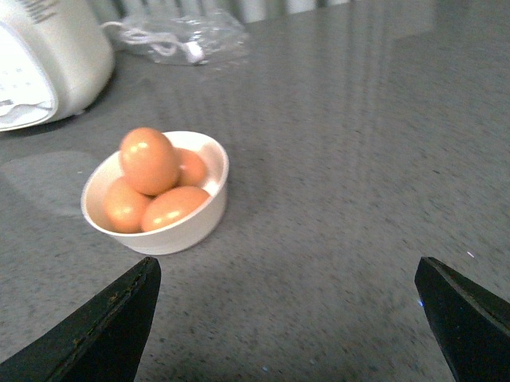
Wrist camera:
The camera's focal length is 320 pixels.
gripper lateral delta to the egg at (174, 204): Left 2.7 inches.
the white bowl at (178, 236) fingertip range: 5.7 inches.
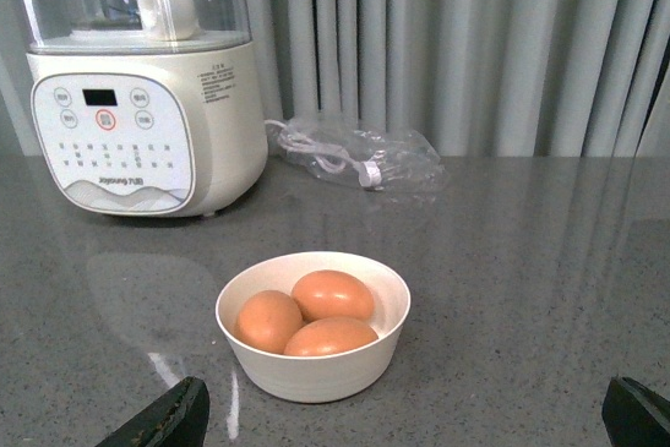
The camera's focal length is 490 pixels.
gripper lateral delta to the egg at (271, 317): Left 2.3 inches.
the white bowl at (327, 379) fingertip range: 6.6 inches.
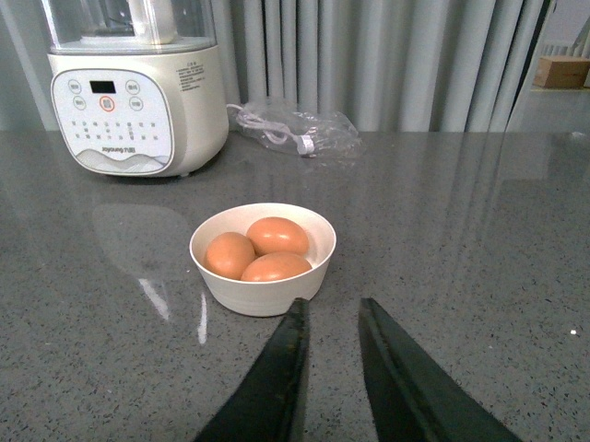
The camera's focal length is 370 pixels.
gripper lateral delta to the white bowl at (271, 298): Left 1.0 inches.
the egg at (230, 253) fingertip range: 7.8 inches.
